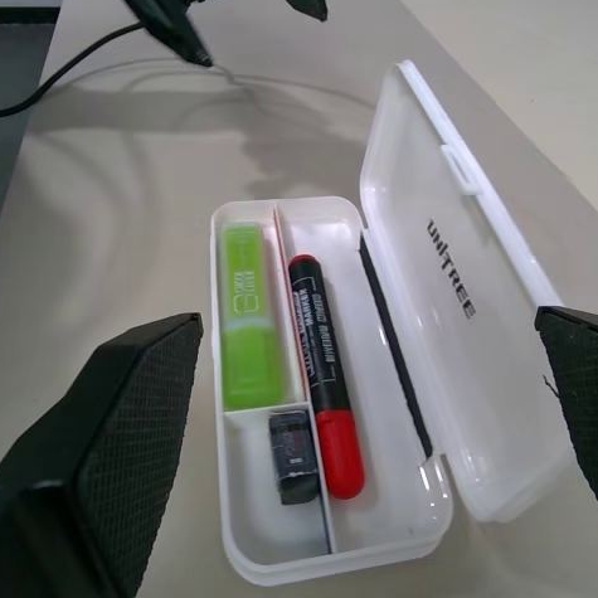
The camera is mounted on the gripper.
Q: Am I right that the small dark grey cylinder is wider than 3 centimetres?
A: no
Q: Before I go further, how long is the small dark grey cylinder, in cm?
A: 3.5 centimetres
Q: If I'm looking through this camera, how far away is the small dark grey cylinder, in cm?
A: 18.7 centimetres
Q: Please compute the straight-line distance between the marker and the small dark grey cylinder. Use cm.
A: 4.2 centimetres
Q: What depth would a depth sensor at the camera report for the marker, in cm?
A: 21.4 centimetres
